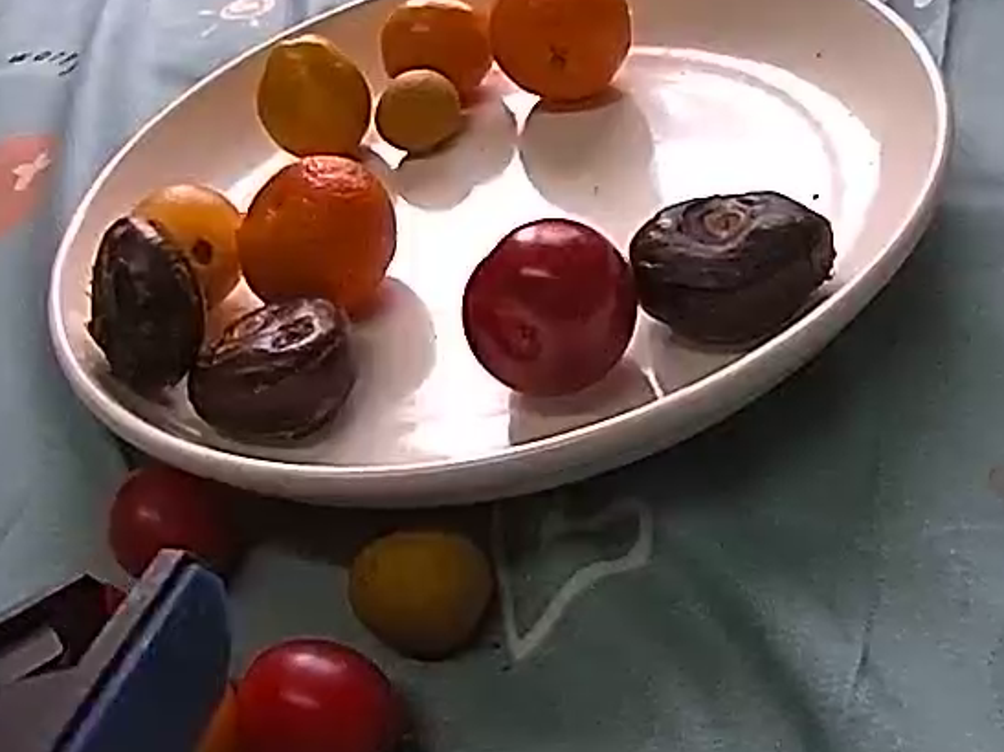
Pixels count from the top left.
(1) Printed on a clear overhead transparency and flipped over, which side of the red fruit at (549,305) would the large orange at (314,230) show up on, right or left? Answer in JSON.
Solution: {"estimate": "right"}
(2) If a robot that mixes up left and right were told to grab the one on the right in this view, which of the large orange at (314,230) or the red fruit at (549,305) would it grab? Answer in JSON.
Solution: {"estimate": "the large orange"}
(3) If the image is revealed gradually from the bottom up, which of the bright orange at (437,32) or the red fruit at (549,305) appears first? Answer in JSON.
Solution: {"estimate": "the red fruit"}
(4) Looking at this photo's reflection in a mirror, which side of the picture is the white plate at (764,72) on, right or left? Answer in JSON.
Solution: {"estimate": "left"}
